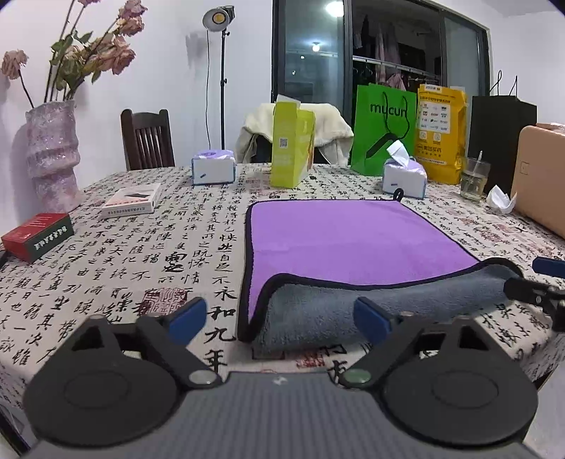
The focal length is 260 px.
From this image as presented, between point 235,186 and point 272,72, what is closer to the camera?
point 235,186

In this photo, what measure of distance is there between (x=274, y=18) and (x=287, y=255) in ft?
7.310

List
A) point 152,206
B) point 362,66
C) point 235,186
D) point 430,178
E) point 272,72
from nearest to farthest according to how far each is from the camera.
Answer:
point 152,206
point 235,186
point 430,178
point 272,72
point 362,66

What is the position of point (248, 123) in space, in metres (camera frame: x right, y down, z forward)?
(-0.180, -0.625, 1.379)

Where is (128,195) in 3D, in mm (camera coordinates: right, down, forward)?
(-289, -74, 435)

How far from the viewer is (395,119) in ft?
2.134

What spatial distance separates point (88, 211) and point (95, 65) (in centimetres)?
29.7

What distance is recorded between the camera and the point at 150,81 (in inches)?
38.67

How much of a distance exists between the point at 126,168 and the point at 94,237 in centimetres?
69.7

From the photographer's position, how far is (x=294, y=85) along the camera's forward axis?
6.462ft

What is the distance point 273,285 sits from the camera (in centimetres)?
18.0

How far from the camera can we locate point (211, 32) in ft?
4.651

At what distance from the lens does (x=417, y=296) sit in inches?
7.53

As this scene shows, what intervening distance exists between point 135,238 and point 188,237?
0.078 metres

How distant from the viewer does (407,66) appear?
2.496 metres

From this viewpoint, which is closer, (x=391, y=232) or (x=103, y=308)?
(x=103, y=308)

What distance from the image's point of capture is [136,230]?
34.7 centimetres

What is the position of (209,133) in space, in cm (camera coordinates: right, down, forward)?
(-51.4, -73.0, 175.4)

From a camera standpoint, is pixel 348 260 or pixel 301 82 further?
pixel 301 82

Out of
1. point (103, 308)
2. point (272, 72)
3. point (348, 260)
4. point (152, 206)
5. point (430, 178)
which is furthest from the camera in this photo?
point (272, 72)

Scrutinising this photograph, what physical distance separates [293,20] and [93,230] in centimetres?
228.0

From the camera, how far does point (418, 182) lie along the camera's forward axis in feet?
1.654

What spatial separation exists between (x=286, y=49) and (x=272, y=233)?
7.005 feet
